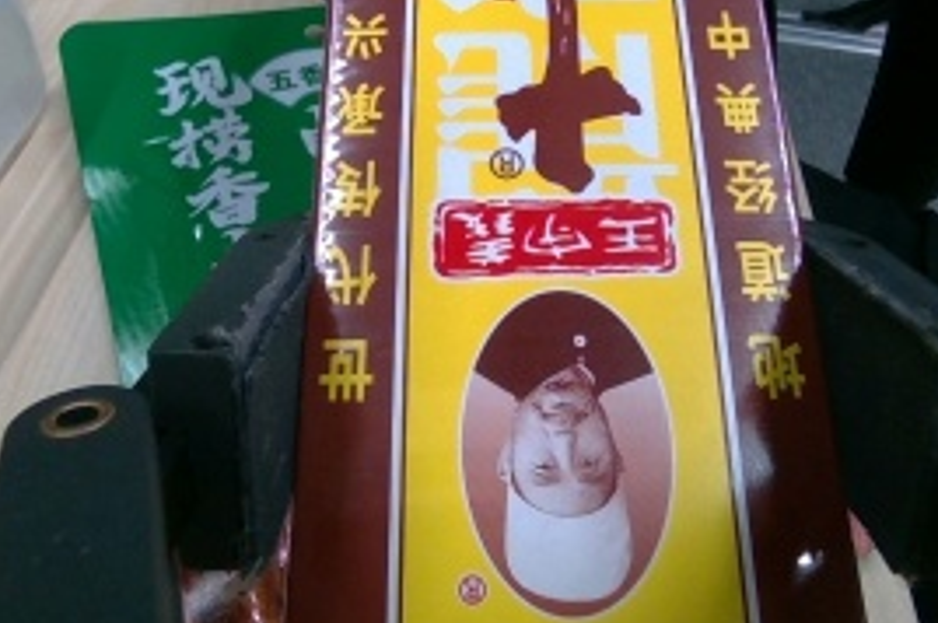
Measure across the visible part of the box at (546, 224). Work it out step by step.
True size ~ 5.2 cm
Opposite edges: (316, 224), (796, 224)
Size in pixels = 796 - 316 = 480 px
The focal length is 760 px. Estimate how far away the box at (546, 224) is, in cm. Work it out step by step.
Distance from the camera = focal length * true size / size in pixels = 760 * 5.2 / 480 = 8.2 cm
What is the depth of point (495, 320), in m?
0.078
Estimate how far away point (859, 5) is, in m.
1.366
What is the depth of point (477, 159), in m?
0.084
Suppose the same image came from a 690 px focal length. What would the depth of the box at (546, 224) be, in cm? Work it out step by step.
Distance from the camera = focal length * true size / size in pixels = 690 * 5.2 / 480 = 7.5 cm
